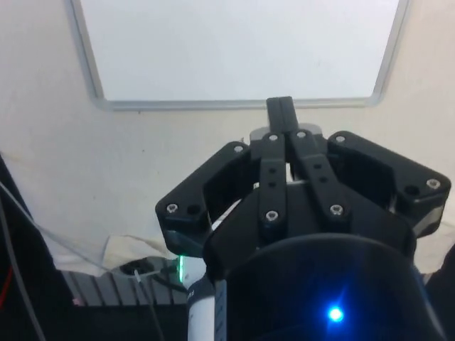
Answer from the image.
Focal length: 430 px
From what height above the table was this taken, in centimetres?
49.7 centimetres
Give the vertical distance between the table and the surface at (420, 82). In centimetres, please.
0.0 centimetres
